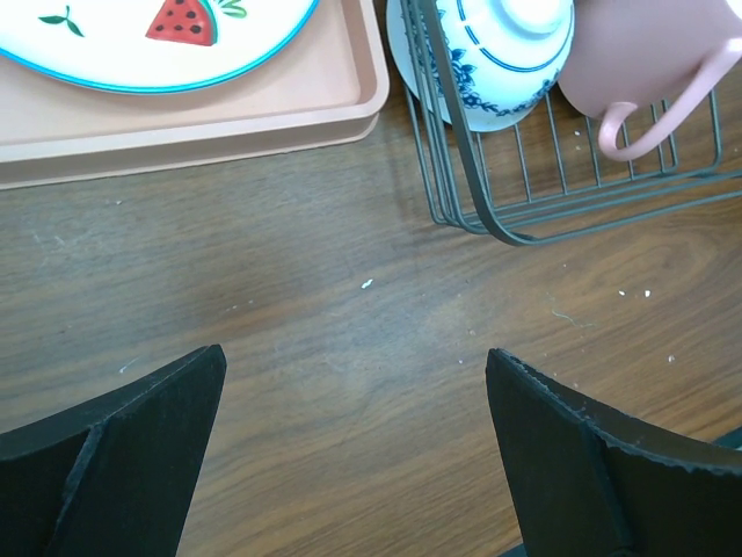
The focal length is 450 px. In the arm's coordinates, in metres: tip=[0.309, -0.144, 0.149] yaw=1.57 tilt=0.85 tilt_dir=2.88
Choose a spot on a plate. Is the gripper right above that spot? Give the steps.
Plate: pixel (143, 46)
Going straight down, the gripper lands at: (299, 314)
Error right in the image: about -0.081 m
Error up in the image: about 0.137 m
Image right, in the arm's axes = (cos(yaw), sin(yaw)) = (cos(1.57), sin(1.57)) = (0.001, 1.000)
Image up, in the arm's axes = (-sin(yaw), cos(yaw)) = (-1.000, 0.001)
Move = error right * image right + error up * image up = -0.081 * (0.001, 1.000) + 0.137 * (-1.000, 0.001) = (-0.137, -0.081) m
Target = tip + move = (0.309, -0.144) + (-0.137, -0.081) = (0.172, -0.225) m
Distance to move = sqrt((-0.137)^2 + (-0.081)^2) = 0.159 m
Lined up (within 0.02 m)? 0.159 >= 0.02, so no
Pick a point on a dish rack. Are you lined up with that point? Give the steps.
Dish rack: pixel (516, 185)
Going straight down, the gripper lands at: (299, 314)
Error right in the image: about 0.155 m
Error up in the image: about 0.089 m
Image right, in the arm's axes = (cos(yaw), sin(yaw)) = (cos(1.57), sin(1.57)) = (0.001, 1.000)
Image up, in the arm's axes = (-sin(yaw), cos(yaw)) = (-1.000, 0.001)
Move = error right * image right + error up * image up = 0.155 * (0.001, 1.000) + 0.089 * (-1.000, 0.001) = (-0.089, 0.155) m
Target = tip + move = (0.309, -0.144) + (-0.089, 0.155) = (0.220, 0.011) m
Distance to move = sqrt((-0.089)^2 + 0.155^2) = 0.179 m
Lined up (within 0.02 m)? 0.179 >= 0.02, so no
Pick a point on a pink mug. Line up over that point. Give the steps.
Pink mug: pixel (640, 51)
Going straight down, the gripper lands at: (299, 314)
Error right in the image: about 0.177 m
Error up in the image: about 0.150 m
Image right, in the arm's axes = (cos(yaw), sin(yaw)) = (cos(1.57), sin(1.57)) = (0.001, 1.000)
Image up, in the arm's axes = (-sin(yaw), cos(yaw)) = (-1.000, 0.001)
Move = error right * image right + error up * image up = 0.177 * (0.001, 1.000) + 0.150 * (-1.000, 0.001) = (-0.150, 0.177) m
Target = tip + move = (0.309, -0.144) + (-0.150, 0.177) = (0.159, 0.033) m
Distance to move = sqrt((-0.150)^2 + 0.177^2) = 0.232 m
Lined up to begin with (within 0.02 m)? 0.232 >= 0.02, so no
